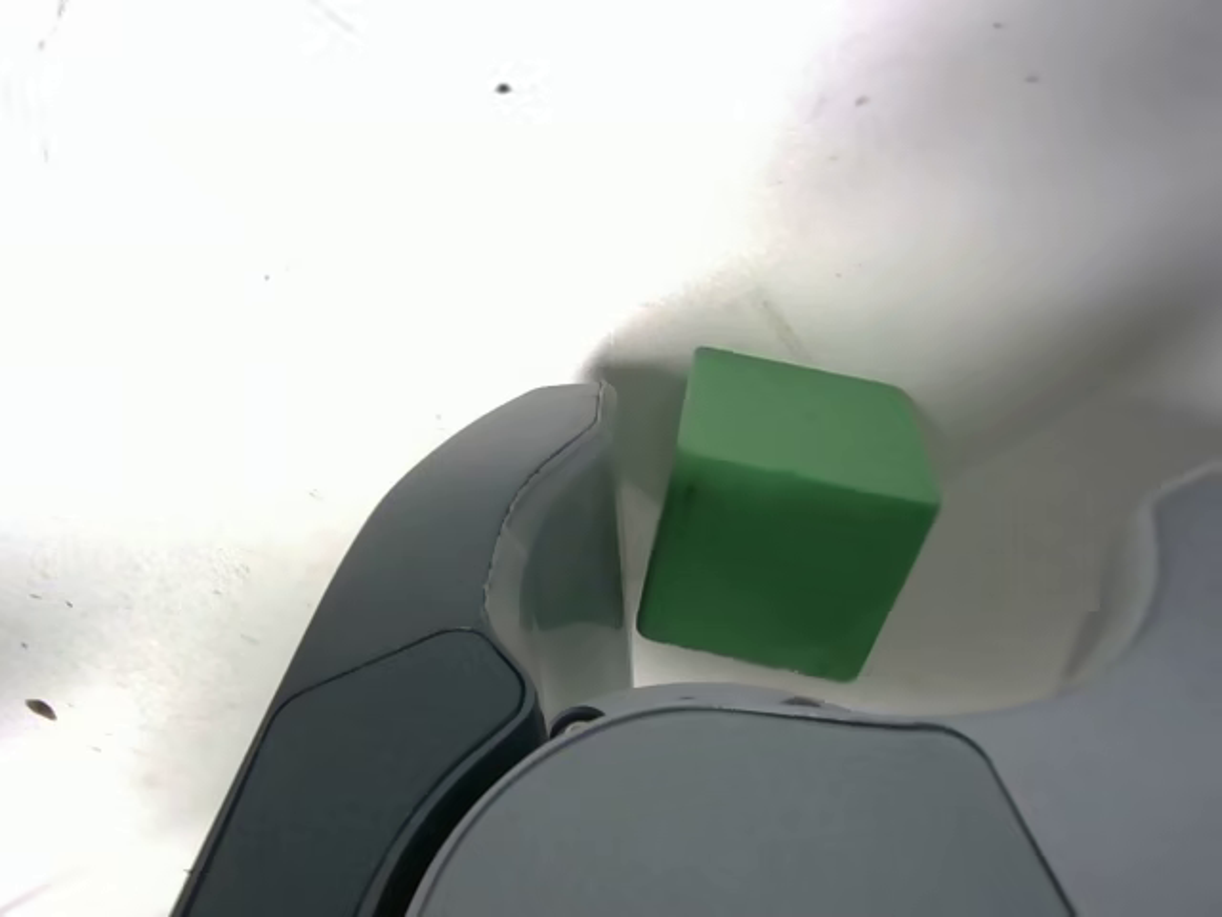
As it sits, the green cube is 4.2 centimetres tall.
